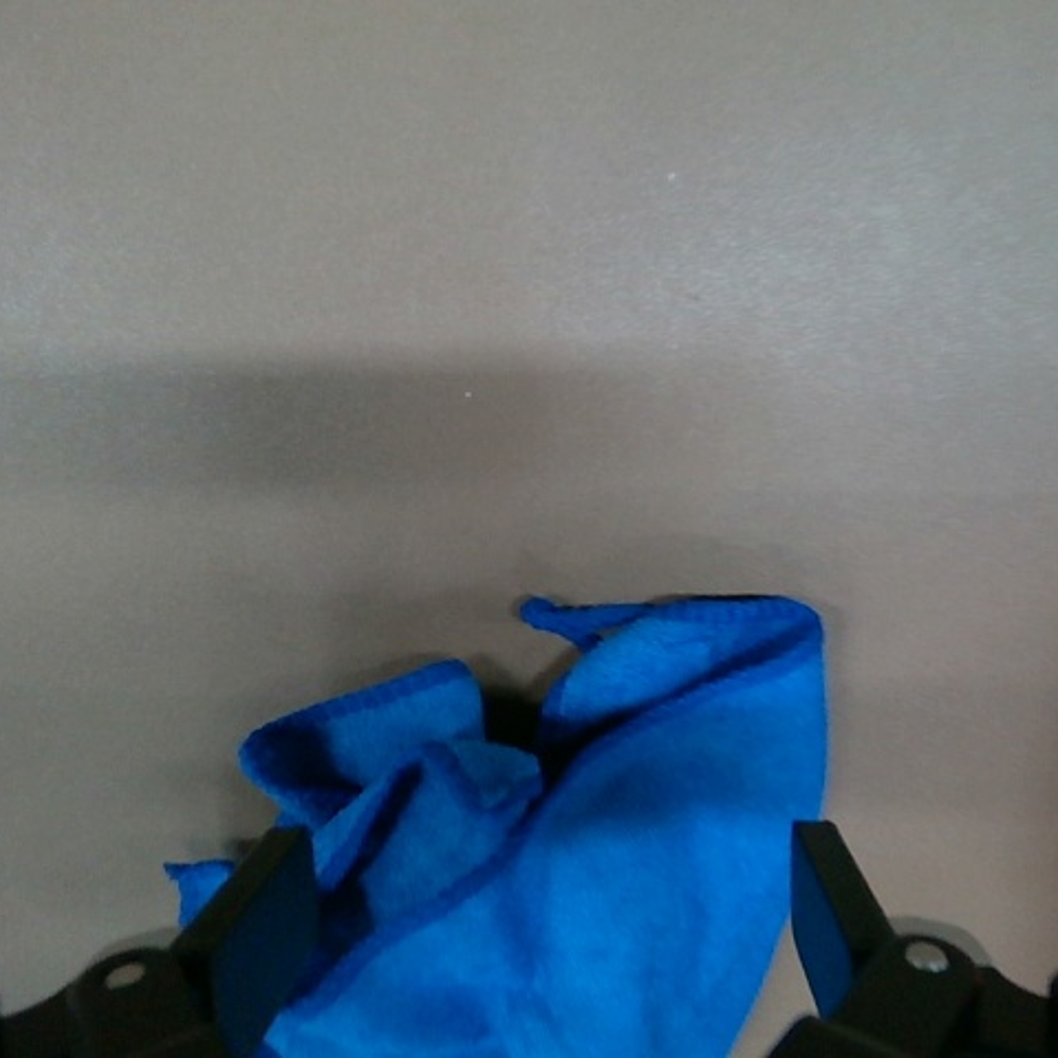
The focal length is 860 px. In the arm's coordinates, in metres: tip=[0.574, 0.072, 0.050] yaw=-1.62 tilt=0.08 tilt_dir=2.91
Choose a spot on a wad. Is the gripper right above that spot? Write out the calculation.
Wad: at (560, 860)
Where the gripper would land: (565, 738)
Error right in the picture ≈ -0.001 m
Error up in the picture ≈ -0.023 m
Picture right, in the arm's axes = (cos(yaw), sin(yaw)) = (cos(-1.62), sin(-1.62)) = (-0.049, -0.999)
Picture up, in the arm's axes = (-sin(yaw), cos(yaw)) = (0.999, -0.049)
Move = error right × picture right + error up × picture up = -0.001 × (-0.049, -0.999) + (-0.023) × (0.999, -0.049) = (-0.023, 0.002) m
New position = tip + move = (0.574, 0.072) + (-0.023, 0.002) = (0.551, 0.074) m
Length of the move = √((-0.023)² + 0.002²) = 0.023 m
Lined up (within 0.02 m)? 0.023 ≥ 0.02, so no
